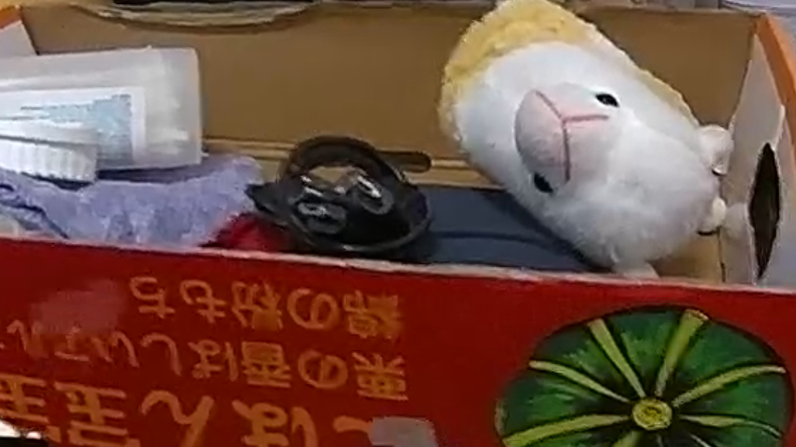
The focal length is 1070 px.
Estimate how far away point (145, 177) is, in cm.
37.0
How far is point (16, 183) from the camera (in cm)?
29.0
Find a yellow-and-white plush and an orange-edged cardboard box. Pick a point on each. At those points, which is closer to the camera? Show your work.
Yellow-and-white plush: at (593, 142), depth ≈ 26.7 cm
Orange-edged cardboard box: at (672, 406), depth ≈ 20.3 cm
Compare the depths: 20.3 < 26.7
Closer: orange-edged cardboard box
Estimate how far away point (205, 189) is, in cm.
36.1
